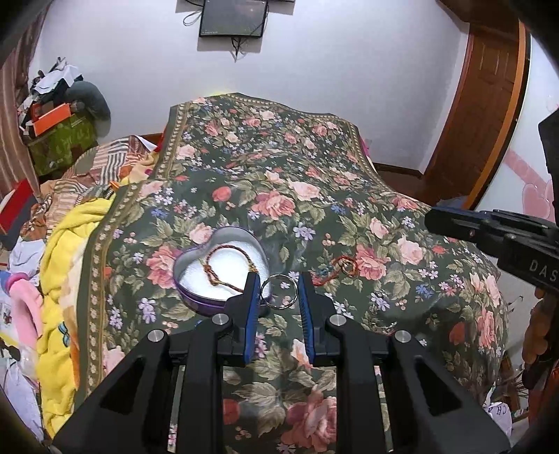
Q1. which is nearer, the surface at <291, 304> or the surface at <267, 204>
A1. surface at <291, 304>

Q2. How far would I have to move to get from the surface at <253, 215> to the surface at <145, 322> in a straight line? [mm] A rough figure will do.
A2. 187

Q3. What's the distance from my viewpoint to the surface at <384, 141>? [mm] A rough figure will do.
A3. 1733

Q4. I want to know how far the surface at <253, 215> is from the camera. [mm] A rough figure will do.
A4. 283

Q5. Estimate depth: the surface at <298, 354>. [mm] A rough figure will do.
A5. 173

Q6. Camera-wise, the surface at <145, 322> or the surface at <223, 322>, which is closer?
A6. surface at <223, 322>

